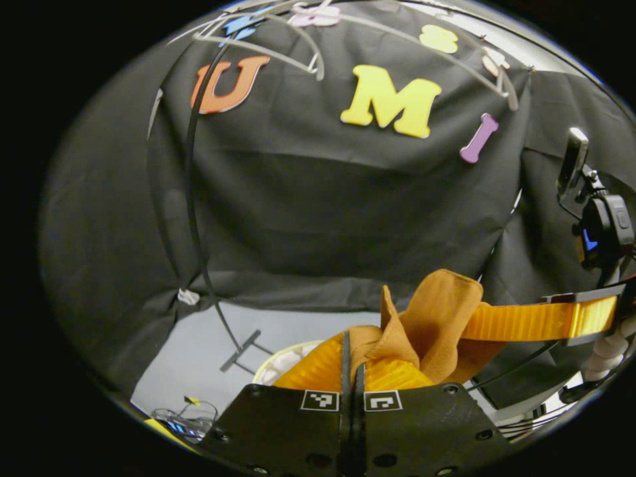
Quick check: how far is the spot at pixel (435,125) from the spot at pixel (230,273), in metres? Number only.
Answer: 1.103
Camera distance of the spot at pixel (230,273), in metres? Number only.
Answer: 0.935
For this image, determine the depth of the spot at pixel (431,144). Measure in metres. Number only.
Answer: 0.614
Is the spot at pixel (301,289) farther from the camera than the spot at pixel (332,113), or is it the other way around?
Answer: spot at pixel (301,289)
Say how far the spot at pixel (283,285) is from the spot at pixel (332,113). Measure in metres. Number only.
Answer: 0.820
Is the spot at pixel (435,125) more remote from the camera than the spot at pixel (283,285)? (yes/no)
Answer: No.
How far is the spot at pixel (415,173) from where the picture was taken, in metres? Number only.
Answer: 0.674
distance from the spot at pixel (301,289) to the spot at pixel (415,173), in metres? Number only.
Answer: 0.738
